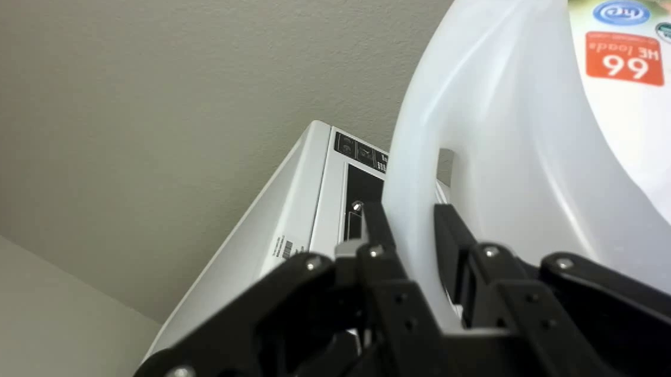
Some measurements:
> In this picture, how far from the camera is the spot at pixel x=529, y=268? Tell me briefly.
Roughly 5.0 inches from the viewpoint.
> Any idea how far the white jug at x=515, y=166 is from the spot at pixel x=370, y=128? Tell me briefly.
Looks like 29.3 inches.
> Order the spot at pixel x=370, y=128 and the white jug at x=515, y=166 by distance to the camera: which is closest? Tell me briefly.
The white jug at x=515, y=166 is closer to the camera.
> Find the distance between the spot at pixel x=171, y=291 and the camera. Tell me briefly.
Around 47.1 inches.
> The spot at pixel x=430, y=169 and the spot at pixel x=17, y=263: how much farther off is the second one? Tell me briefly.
By about 38.0 inches.
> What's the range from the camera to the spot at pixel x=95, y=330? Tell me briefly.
Around 44.6 inches.
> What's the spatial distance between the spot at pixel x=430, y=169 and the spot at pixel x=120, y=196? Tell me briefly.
About 41.1 inches, straight-line.
